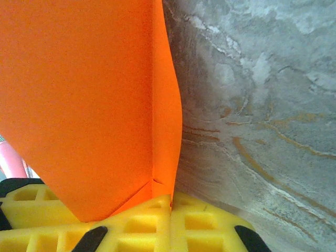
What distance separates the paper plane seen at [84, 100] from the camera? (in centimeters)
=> 7.3
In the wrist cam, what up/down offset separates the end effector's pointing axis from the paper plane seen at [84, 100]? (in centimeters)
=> 4.9 up
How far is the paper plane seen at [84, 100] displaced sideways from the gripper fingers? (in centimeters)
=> 3.1 to the left
